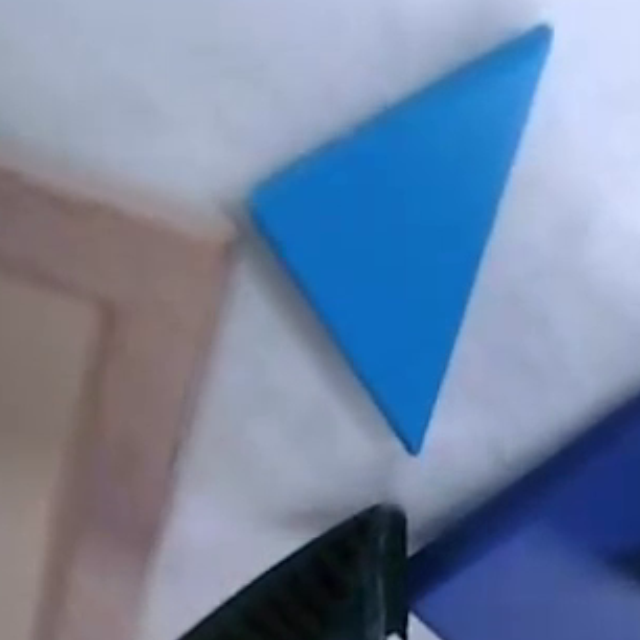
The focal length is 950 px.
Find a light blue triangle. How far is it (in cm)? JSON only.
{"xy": [402, 224], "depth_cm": 9.5}
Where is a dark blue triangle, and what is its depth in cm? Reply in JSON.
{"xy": [569, 572], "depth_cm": 11.6}
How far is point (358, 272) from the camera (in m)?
0.097
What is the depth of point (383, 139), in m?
0.091
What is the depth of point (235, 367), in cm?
11.7
